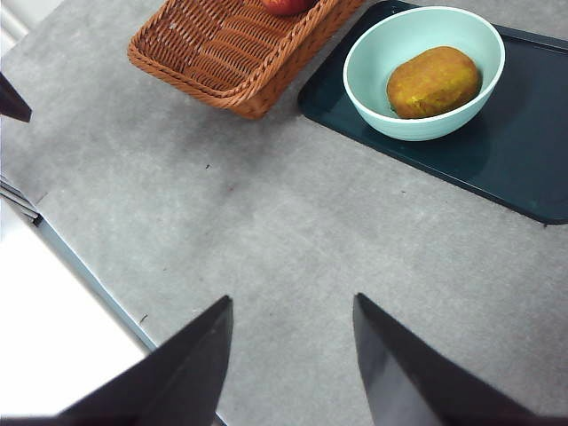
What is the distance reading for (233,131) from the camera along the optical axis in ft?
1.378

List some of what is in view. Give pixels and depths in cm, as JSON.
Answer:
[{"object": "brown kiwifruit", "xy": [433, 82], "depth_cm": 31.5}, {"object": "mint-green bowl", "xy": [382, 40], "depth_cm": 35.2}, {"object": "dark rectangular plate", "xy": [497, 160], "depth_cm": 31.8}, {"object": "grey desk", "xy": [293, 222], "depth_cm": 34.8}]

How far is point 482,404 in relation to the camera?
0.068m

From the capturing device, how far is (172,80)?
1.275 feet

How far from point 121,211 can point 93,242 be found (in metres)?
0.041

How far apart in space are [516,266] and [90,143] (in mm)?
459

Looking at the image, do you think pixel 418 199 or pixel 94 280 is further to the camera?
pixel 94 280

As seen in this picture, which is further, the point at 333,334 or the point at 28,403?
the point at 28,403

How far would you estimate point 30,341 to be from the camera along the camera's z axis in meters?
0.373

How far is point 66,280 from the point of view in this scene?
0.394m

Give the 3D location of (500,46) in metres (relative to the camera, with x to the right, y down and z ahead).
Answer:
(0.154, -0.122, 0.296)

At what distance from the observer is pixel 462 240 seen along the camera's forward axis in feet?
0.987

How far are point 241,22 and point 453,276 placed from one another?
1.236ft

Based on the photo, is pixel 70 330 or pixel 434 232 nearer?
pixel 434 232

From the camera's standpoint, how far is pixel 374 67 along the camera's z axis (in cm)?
35.9

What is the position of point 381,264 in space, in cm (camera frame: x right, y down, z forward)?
(7.0, 4.1, 31.0)

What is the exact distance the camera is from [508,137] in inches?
12.75

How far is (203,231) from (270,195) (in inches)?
2.78
